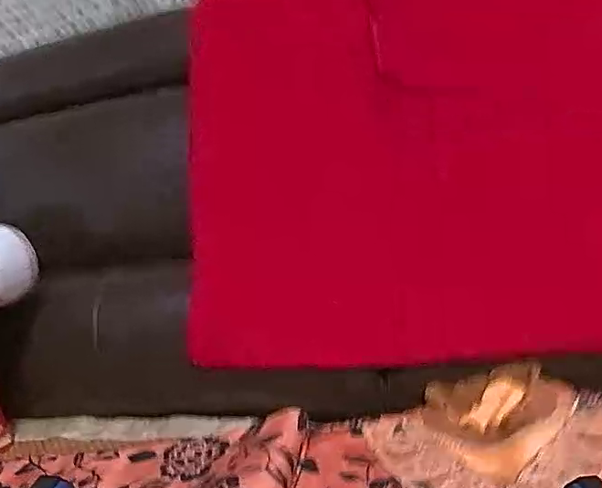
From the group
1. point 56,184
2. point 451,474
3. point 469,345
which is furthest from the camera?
point 56,184

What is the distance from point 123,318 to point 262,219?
0.660 feet

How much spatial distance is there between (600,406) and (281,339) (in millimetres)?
357

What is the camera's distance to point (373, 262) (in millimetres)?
616

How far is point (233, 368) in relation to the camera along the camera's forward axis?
618 mm

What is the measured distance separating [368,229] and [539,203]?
199mm

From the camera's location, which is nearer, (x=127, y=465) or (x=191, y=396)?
(x=127, y=465)

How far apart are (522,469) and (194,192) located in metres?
0.469

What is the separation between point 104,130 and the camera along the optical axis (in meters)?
0.719

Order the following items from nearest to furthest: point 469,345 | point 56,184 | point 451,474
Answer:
point 451,474 → point 469,345 → point 56,184

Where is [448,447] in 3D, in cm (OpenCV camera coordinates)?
(14.1, 19.2, 49.8)

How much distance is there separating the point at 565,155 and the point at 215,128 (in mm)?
418

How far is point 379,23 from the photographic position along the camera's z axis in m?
0.681

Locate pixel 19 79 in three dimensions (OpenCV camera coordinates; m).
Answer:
(-0.430, -0.264, 0.765)

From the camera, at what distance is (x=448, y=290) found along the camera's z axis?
59.8 centimetres

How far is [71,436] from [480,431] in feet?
1.535

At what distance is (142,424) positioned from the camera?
24.41 inches

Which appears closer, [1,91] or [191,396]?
[191,396]

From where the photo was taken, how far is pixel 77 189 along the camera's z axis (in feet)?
2.325

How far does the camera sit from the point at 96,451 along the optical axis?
544 mm

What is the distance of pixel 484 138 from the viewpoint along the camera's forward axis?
624 millimetres

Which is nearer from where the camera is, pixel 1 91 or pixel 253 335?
pixel 253 335

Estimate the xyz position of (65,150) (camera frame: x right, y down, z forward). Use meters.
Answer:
(-0.324, -0.137, 0.725)
